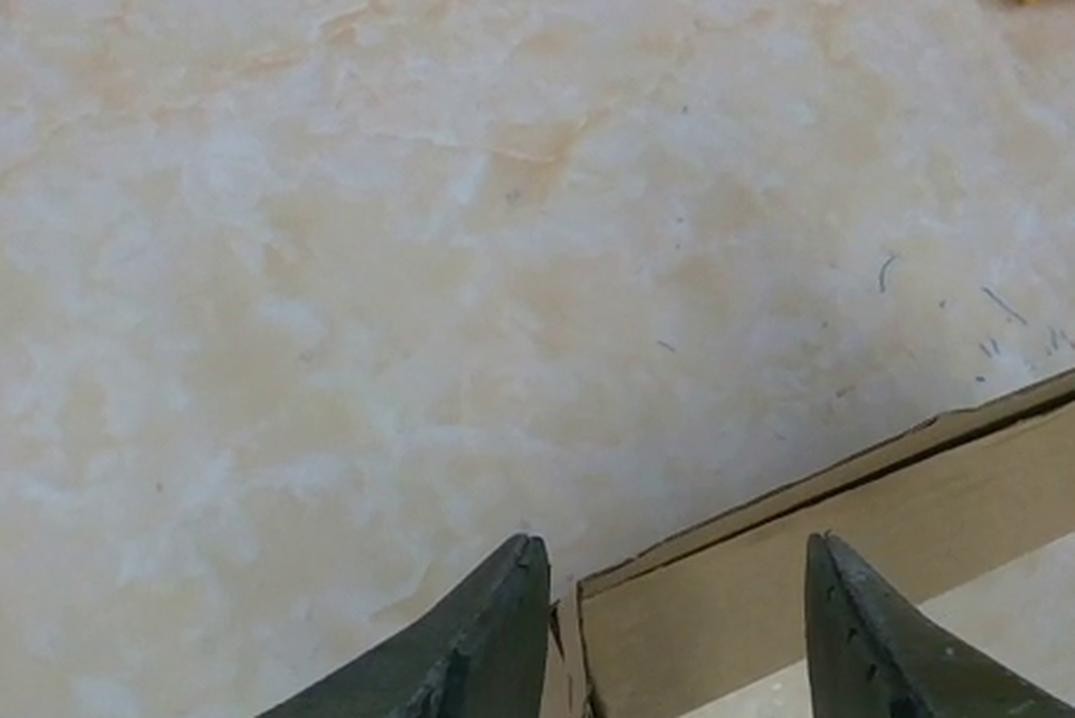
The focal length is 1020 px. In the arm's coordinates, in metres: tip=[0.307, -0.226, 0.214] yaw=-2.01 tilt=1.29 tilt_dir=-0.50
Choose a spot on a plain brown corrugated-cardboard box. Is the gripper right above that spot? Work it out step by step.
Plain brown corrugated-cardboard box: pixel (1022, 467)
Spot straight below the gripper: (606, 649)
Error right in the picture ≈ 0.101 m
Error up in the picture ≈ 0.049 m
Picture right, in the arm's axes = (cos(yaw), sin(yaw)) = (cos(-2.01), sin(-2.01)) = (-0.425, -0.905)
Picture up, in the arm's axes = (-sin(yaw), cos(yaw)) = (0.905, -0.425)
Move = error right × picture right + error up × picture up = 0.101 × (-0.425, -0.905) + 0.049 × (0.905, -0.425) = (0.001, -0.112) m
New position = tip + move = (0.307, -0.226) + (0.001, -0.112) = (0.308, -0.338) m
Length of the move = √(0.001² + (-0.112)²) = 0.112 m
Lined up (within 0.02 m)? 0.112 ≥ 0.02, so no
